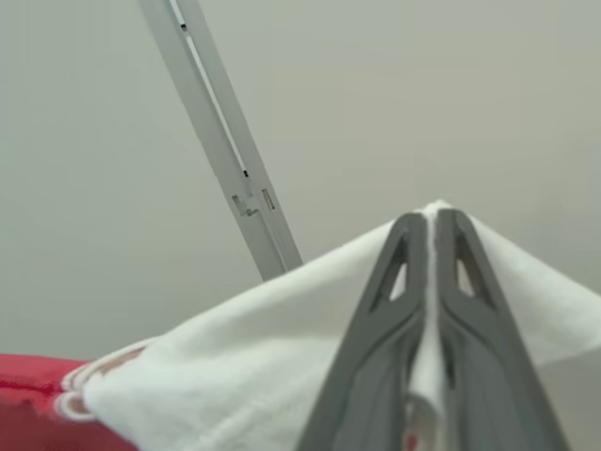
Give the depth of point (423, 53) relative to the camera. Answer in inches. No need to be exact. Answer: 29 inches
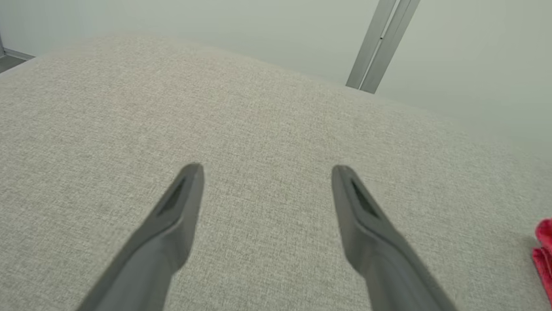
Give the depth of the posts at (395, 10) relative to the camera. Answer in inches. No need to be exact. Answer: 26 inches
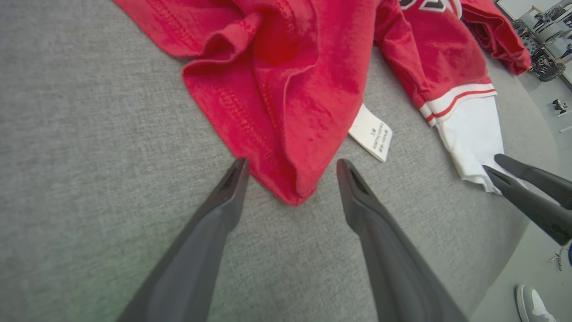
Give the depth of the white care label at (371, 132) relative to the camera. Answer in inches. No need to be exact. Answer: 5 inches
